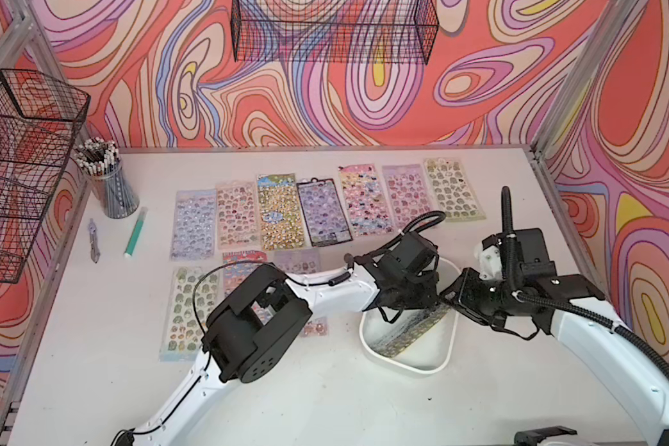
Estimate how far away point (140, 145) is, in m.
1.251
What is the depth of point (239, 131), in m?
1.220
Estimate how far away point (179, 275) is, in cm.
98.8
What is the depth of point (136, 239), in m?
1.047
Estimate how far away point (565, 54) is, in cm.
106.4
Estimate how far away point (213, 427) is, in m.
0.890
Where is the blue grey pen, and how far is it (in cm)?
(92, 229), 105.4 cm
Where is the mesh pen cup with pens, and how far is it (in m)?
(100, 161), 0.956 m
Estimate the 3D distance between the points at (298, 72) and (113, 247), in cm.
57.7
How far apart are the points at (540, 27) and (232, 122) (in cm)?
73.5
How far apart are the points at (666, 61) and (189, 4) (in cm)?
90.7
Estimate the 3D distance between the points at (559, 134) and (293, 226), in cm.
72.0
